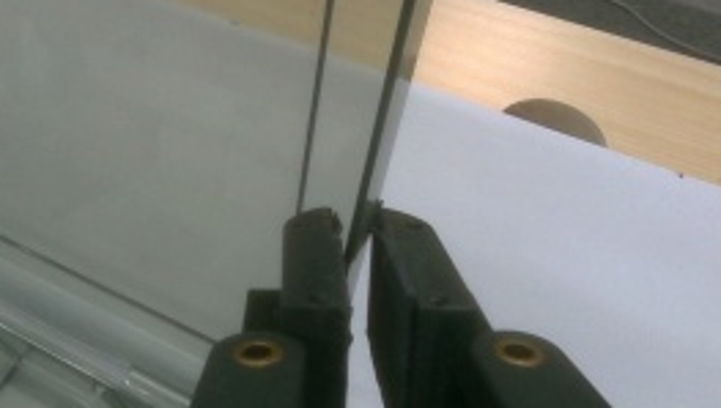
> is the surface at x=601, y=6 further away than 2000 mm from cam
No.
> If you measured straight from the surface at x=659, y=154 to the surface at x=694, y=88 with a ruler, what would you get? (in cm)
About 5 cm.
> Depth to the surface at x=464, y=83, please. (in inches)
About 12 in.
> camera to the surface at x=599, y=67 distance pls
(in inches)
About 12 in.
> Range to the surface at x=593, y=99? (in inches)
About 12 in.
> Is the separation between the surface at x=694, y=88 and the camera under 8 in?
No.
